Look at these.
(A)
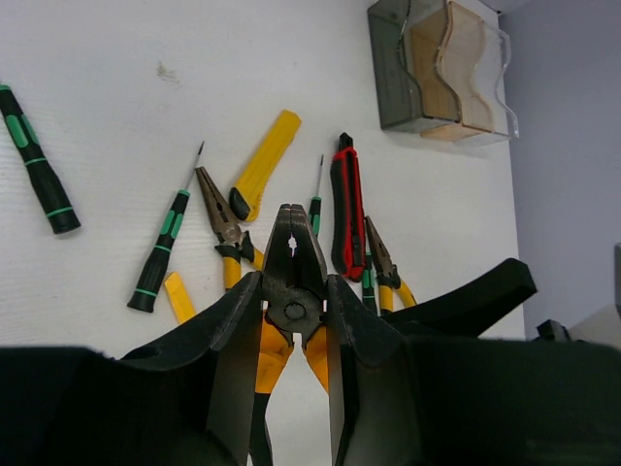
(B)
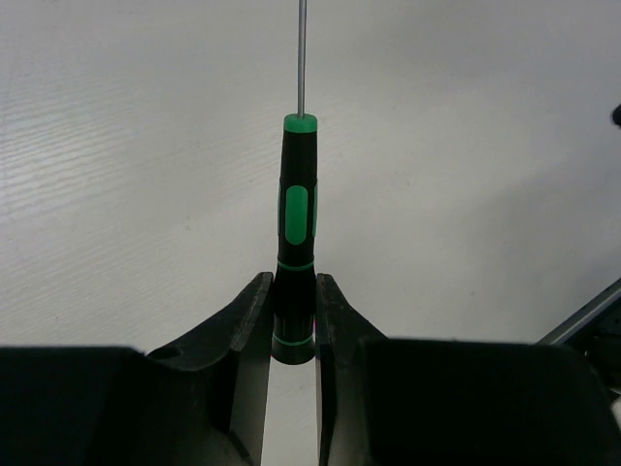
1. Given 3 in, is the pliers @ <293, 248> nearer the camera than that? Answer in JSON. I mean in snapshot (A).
{"answer": false}
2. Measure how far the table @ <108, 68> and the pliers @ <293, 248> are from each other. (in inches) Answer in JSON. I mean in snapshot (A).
{"answer_in": 9.5}
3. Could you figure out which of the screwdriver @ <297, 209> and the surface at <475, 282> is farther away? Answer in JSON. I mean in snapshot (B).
{"answer": "surface at <475, 282>"}
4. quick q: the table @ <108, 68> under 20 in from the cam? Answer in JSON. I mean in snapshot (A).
{"answer": true}
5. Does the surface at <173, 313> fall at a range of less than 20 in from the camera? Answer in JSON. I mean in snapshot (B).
{"answer": true}
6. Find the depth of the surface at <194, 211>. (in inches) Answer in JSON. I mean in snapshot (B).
{"answer_in": 10.7}
